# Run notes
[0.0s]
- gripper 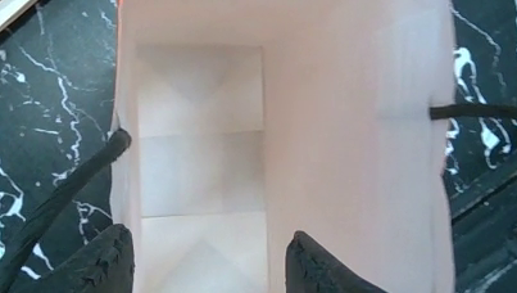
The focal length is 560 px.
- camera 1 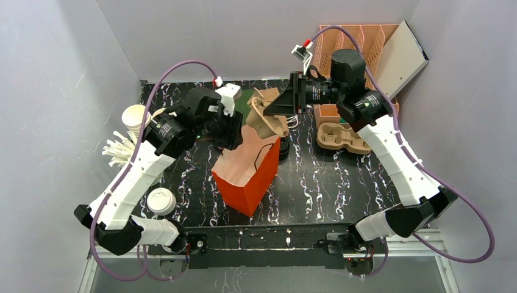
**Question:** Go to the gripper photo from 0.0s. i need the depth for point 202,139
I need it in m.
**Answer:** Somewhere near 0.448 metres.

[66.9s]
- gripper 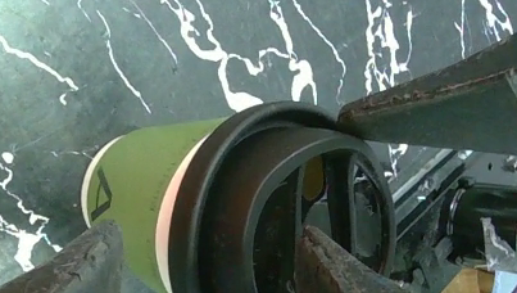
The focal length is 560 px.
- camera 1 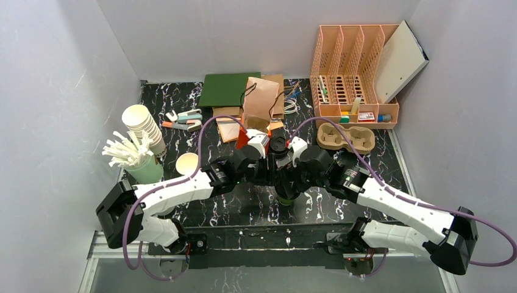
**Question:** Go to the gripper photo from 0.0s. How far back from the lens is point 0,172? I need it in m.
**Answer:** 0.408 metres from the camera.

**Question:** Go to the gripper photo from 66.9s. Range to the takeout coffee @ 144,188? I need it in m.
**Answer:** The depth is 0.179 metres.

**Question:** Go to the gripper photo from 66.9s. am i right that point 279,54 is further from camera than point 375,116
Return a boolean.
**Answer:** True

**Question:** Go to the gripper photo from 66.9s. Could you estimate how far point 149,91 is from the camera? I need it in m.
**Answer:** Maybe 0.271 metres.

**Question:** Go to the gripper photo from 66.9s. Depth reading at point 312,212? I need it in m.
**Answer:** 0.176 metres from the camera.

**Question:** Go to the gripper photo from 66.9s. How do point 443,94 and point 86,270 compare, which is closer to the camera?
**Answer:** Point 86,270, I think.

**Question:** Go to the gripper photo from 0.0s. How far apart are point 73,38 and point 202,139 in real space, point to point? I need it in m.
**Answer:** My estimate is 0.126 metres.

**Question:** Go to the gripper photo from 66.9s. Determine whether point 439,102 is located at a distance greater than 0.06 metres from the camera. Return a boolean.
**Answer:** True

